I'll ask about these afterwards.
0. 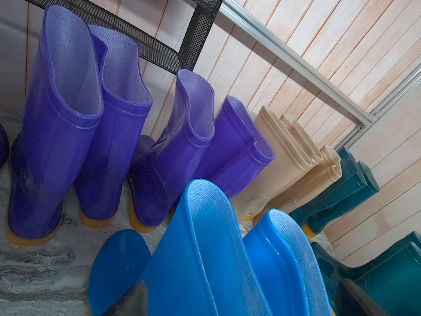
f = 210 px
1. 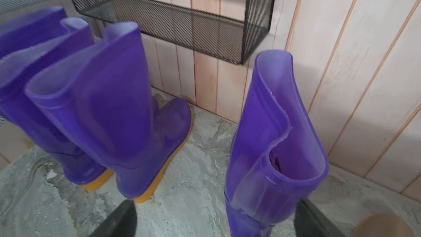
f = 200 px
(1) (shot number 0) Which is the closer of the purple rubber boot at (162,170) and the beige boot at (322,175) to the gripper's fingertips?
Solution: The purple rubber boot
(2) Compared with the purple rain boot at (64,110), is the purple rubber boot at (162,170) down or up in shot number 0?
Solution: Down
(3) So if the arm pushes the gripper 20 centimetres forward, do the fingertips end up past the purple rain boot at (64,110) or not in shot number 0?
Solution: Yep
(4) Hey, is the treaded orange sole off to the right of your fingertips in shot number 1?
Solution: Nope
